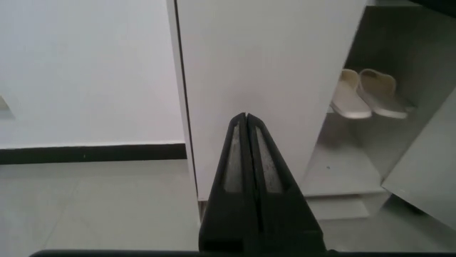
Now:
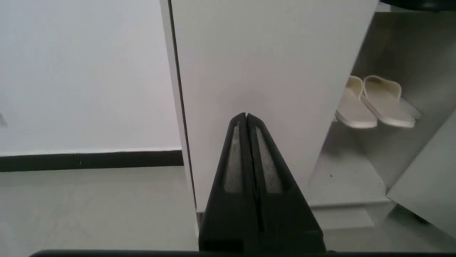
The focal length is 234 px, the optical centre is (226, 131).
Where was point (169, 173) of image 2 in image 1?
[171, 166]
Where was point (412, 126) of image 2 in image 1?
[404, 116]
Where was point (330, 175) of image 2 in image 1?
[327, 167]
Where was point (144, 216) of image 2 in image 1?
[147, 207]
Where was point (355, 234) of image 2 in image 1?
[352, 224]
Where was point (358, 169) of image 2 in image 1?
[354, 161]
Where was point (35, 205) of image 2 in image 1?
[41, 197]
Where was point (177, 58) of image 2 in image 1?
[180, 50]
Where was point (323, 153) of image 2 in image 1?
[318, 145]
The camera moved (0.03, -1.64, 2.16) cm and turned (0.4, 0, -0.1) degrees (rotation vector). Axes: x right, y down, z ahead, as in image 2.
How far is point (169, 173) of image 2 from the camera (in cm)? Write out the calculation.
In image 1: (171, 166)
Lens distortion: small
With the camera's turn undone = (171, 166) rotated by (-0.4, 0, 0.1) degrees = (171, 168)
Parallax in y = 168 − 173 = -5 px, too small to triangulate
Estimated depth ≈ 86.7 cm
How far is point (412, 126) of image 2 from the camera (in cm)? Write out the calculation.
In image 1: (404, 116)
Lens distortion: small
With the camera's turn undone = (404, 116) rotated by (-0.4, 0, 0.1) degrees = (404, 118)
Parallax in x = 404 − 412 = -8 px, too small to triangulate
Estimated depth ≈ 47.3 cm
